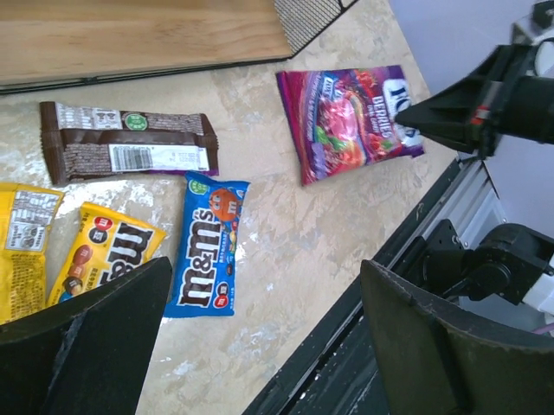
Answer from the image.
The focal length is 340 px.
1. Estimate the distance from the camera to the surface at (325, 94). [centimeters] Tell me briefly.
About 39.6 cm from the camera.
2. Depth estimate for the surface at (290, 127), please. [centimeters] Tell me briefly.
39.0 cm, roughly.
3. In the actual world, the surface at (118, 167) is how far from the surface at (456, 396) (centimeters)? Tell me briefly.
Around 26.4 cm, point to point.
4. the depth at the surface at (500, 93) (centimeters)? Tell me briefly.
Depth: 30.5 cm.
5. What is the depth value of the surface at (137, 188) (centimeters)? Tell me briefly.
Looks like 28.3 cm.
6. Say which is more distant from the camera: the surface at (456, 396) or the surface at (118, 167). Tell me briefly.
The surface at (118, 167), I'd say.
